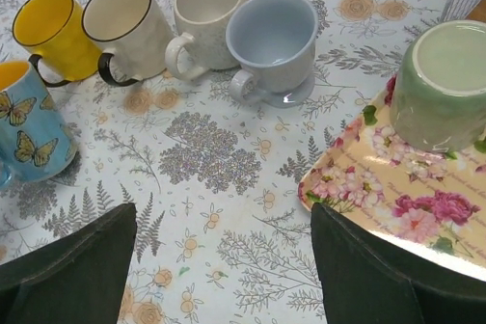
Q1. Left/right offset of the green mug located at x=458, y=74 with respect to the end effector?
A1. right by 0.178 meters

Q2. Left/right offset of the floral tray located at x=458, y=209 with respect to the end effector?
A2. right by 0.206 meters

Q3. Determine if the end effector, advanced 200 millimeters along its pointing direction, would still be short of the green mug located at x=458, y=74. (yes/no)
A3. no

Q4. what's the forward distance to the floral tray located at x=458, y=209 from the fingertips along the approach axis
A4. 0.102 meters

